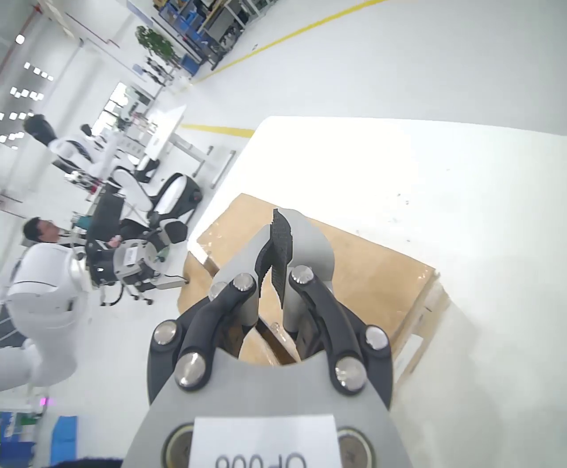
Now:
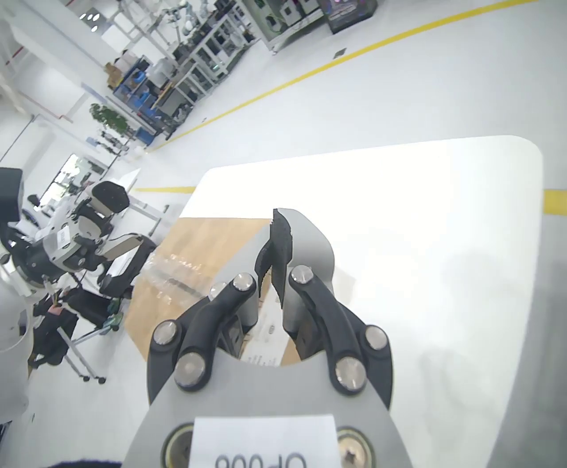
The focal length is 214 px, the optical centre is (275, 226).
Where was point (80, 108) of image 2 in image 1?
[126, 31]
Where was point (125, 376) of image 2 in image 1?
[169, 302]
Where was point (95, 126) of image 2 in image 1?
[141, 52]
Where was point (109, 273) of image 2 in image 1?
[156, 210]
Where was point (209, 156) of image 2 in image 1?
[257, 94]
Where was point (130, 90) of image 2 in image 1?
[176, 9]
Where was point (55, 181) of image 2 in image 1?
[105, 110]
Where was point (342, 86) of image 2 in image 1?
[439, 15]
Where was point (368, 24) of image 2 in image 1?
out of view
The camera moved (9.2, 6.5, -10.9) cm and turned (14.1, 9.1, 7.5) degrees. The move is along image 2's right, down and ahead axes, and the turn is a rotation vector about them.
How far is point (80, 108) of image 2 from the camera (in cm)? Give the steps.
Match in image 1: (126, 31)
Lens distortion: too large to triangulate
Depth by eye ≈ 501.1 cm
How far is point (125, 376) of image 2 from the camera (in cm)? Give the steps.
Match in image 1: (169, 302)
Lens distortion: too large to triangulate
Depth by eye ≈ 166.8 cm
